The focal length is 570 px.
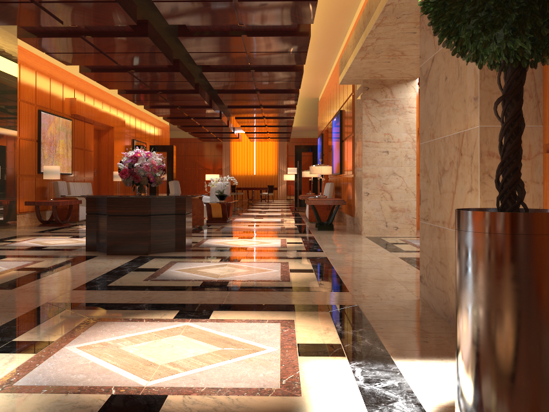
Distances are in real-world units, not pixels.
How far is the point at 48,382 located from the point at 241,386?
86 centimetres

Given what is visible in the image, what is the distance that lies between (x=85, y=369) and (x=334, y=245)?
583cm

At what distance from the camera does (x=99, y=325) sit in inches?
140

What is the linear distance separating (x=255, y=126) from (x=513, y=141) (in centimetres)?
2182

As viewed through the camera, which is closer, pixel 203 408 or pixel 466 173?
pixel 203 408

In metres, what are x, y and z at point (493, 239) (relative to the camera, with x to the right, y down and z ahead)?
(0.73, 0.11, 1.94)

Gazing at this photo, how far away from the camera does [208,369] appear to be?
8.96 ft

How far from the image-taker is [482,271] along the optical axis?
1967mm

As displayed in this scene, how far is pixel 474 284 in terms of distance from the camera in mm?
1993

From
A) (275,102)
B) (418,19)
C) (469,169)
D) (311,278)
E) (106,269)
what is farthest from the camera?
(275,102)

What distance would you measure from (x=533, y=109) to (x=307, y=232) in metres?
7.65

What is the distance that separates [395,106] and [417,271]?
4.80 metres

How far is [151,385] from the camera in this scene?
8.27 feet

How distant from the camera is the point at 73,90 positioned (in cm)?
1503

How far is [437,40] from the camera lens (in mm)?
3902

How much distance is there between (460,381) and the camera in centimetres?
208

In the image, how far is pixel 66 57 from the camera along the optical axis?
1064 cm

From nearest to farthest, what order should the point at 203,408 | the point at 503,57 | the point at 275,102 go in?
1. the point at 503,57
2. the point at 203,408
3. the point at 275,102

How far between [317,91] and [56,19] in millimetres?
12834

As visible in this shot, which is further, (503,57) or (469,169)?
(469,169)

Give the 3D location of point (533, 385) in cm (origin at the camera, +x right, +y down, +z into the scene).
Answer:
(85, 58, 191)

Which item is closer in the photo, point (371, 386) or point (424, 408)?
point (424, 408)

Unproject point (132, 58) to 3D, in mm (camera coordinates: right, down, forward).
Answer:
(-2709, -2807, 10760)
